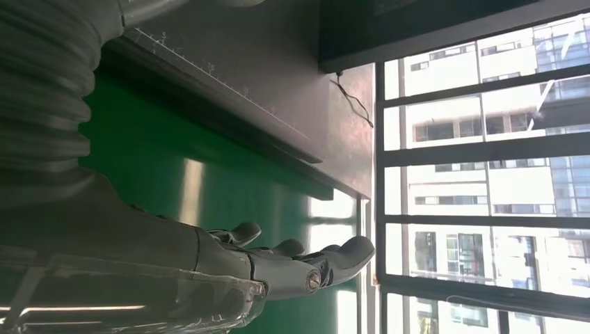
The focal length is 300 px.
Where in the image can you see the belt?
[138,174]

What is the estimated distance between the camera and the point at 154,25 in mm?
231
